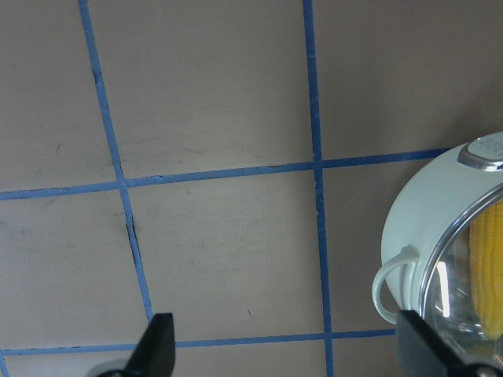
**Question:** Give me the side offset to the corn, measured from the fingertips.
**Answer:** right: 21.2 cm

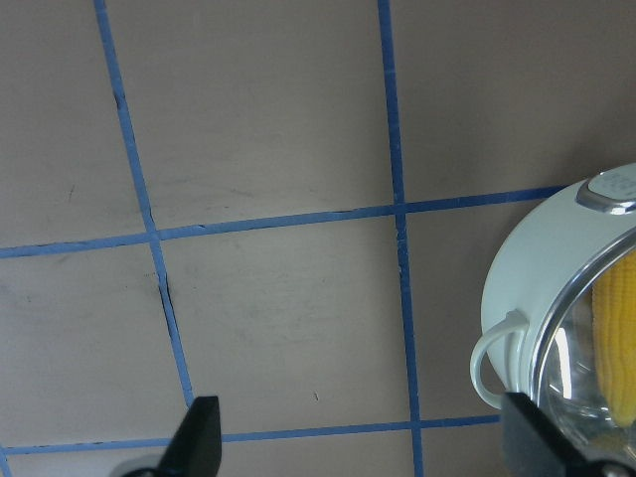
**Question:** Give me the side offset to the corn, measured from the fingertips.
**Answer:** right: 21.2 cm

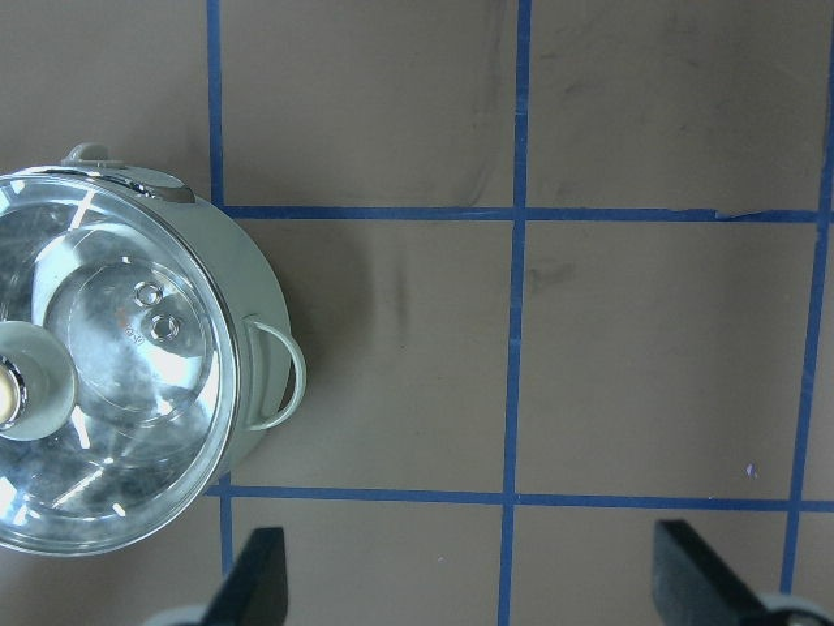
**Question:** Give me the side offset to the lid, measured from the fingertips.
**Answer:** left: 23.6 cm

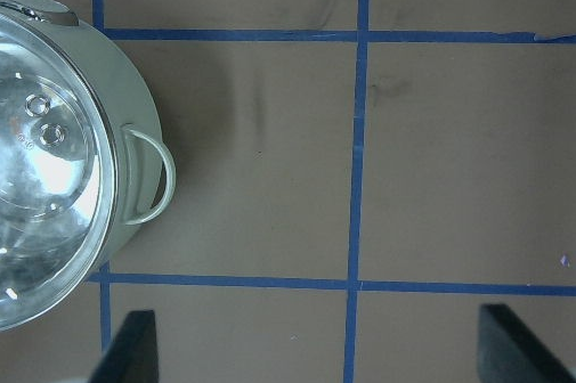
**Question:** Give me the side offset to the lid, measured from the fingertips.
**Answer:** left: 23.6 cm

